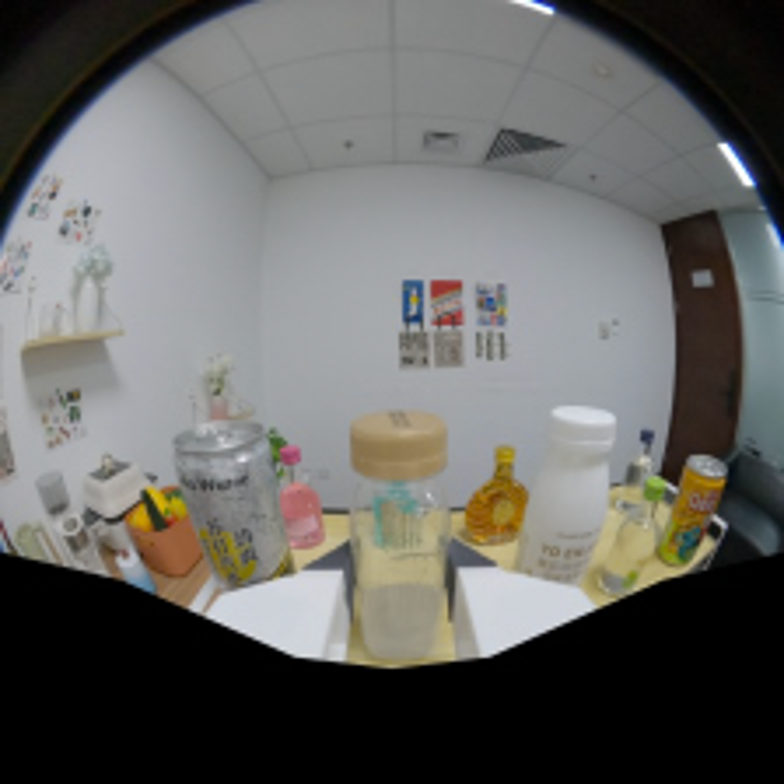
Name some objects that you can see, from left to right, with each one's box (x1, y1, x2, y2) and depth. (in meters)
orange basket: [126, 508, 203, 578], 0.486 m
silver beverage can: [175, 420, 294, 588], 0.120 m
white tissue box: [206, 570, 350, 662], 0.065 m
pink bottle: [280, 444, 326, 550], 0.250 m
white tissue box: [452, 567, 595, 662], 0.064 m
amber glass bottle: [466, 444, 528, 546], 0.248 m
white plastic bottle: [518, 406, 616, 584], 0.131 m
clear bottle with blue cap: [616, 430, 654, 511], 0.241 m

